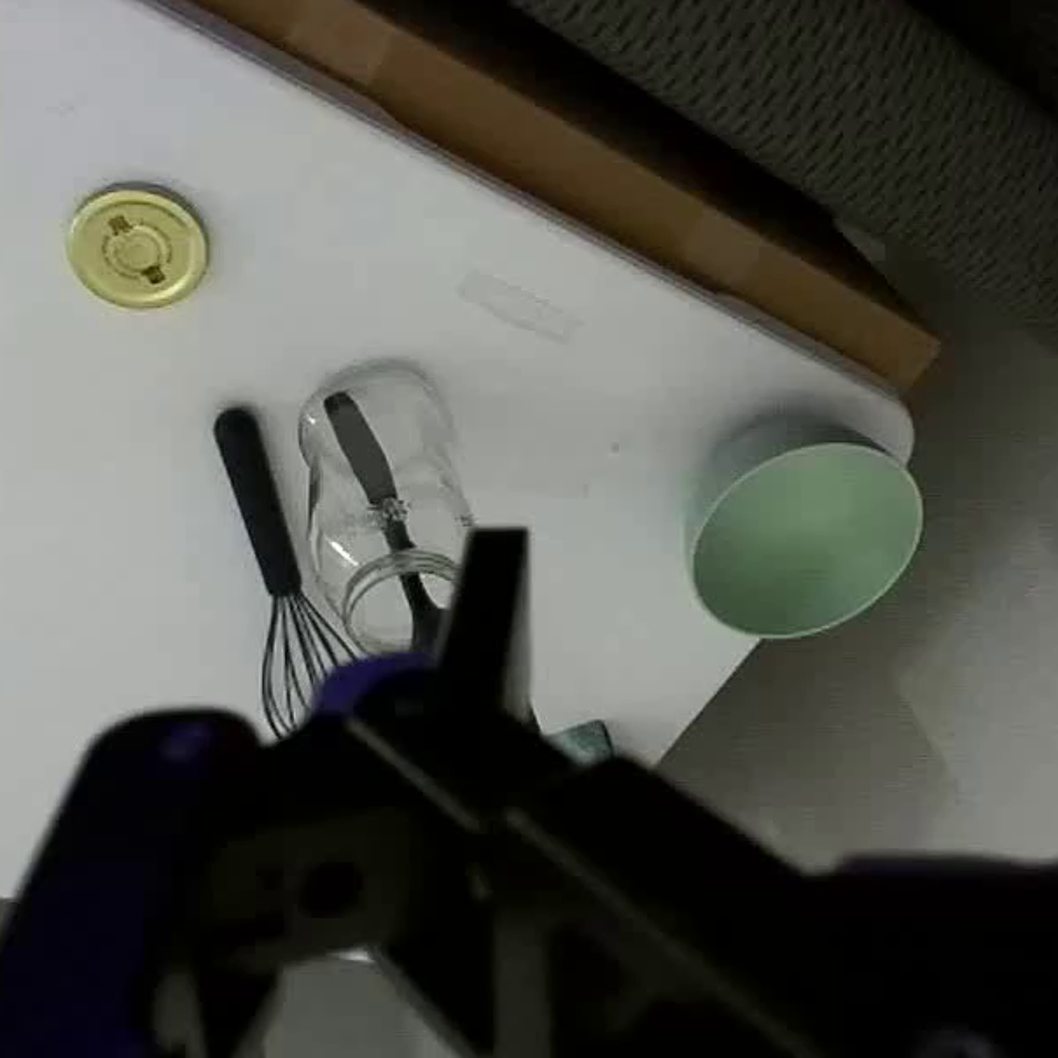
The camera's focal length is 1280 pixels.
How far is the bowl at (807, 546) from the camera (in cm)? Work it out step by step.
Real size ≈ 15.5 cm
Edge pixels: (689, 528), (922, 528)
Size in the image = 922 - 689 = 233 px
Distance from the camera = focal length * real size / size in the image = 1280 * 15.5 / 233 = 85.2 cm
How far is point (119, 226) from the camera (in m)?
0.624
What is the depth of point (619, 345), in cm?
75.1
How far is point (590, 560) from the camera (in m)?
0.843
